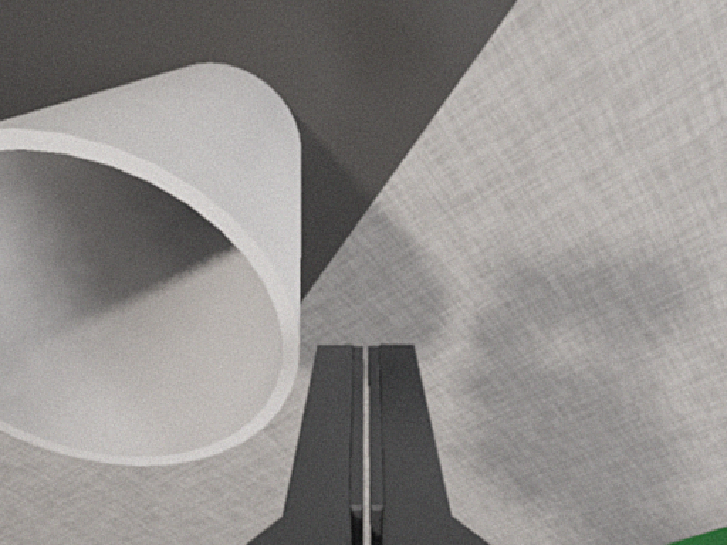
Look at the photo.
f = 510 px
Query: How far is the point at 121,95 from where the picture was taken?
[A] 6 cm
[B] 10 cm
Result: [B] 10 cm
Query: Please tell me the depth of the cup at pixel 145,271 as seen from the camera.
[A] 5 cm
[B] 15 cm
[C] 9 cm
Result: [B] 15 cm
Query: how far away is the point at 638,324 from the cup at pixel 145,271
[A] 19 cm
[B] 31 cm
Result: [A] 19 cm
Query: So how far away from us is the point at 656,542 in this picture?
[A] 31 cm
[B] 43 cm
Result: [A] 31 cm
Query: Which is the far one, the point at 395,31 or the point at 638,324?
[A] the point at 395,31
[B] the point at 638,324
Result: [B] the point at 638,324
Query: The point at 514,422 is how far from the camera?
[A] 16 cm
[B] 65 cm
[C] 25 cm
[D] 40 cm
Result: [C] 25 cm
